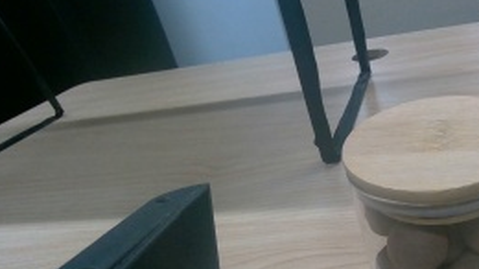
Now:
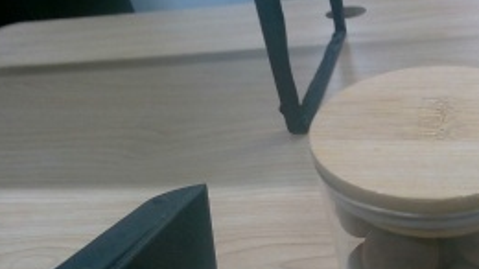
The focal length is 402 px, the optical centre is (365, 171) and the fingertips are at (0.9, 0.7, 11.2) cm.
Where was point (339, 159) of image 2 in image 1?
[364, 168]
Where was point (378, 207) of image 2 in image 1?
[393, 200]
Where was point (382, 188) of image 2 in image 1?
[396, 186]
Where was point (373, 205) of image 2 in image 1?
[389, 199]
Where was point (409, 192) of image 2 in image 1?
[416, 187]
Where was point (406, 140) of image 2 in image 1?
[415, 152]
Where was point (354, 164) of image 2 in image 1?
[375, 171]
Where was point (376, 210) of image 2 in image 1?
[392, 203]
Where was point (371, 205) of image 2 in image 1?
[388, 199]
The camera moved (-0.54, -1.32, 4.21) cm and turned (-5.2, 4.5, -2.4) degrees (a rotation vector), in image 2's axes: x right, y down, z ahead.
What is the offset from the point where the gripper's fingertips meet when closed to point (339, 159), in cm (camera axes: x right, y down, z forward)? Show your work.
In image 1: (364, 168)
Lens distortion: small
Corrected for the turn = (364, 168) rotated by (5.2, -4.5, 2.4) degrees = (333, 131)
Parallax in y = 131 - 159 = -28 px
Pixels from centre = 131 - 171 = -40 px
Depth = (focal length * move down - pixels from centre * move ahead) / parallax = (402 * (-1.32) - (-40) * 4.21) / (-28) = (-530.64 - (-168.4)) / (-28) = -362.24 / (-28) = 12.9 cm
Right of the camera = (x - centre x) * depth / focal length = (339 - 365) * 12.9 / 402 = -0.8 cm
Down from the camera = (y - centre y) * depth / focal length = (159 - 171) * 12.9 / 402 = -0.4 cm
Offset = (right, down, depth) - fingertips = (-0.8, -0.4, 12.9) - (0.9, 0.7, 11.2) = (-1.7, -1.1, 1.7) cm
Between the fingers? no
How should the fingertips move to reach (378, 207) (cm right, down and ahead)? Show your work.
In image 1: (393, 200)
Lens distortion: small
Corrected for the turn = (393, 200) rotated by (5.2, -4.5, 2.4) degrees = (361, 164)
Parallax in y = 164 - 207 = -43 px
Pixels from centre = 164 - 171 = -7 px
Depth = (focal length * move down - pixels from centre * move ahead) / parallax = (402 * (-1.32) - (-7) * 4.21) / (-43) = (-530.64 - (-29.47)) / (-43) = -501.17 / (-43) = 11.7 cm
Right of the camera = (x - centre x) * depth / focal length = (378 - 365) * 11.7 / 402 = 0.4 cm
Down from the camera = (y - centre y) * depth / focal length = (207 - 171) * 11.7 / 402 = 1.0 cm
Offset = (right, down, depth) - fingertips = (0.4, 1.0, 11.7) - (0.9, 0.7, 11.2) = (-0.5, 0.3, 0.5) cm
Between the fingers? yes
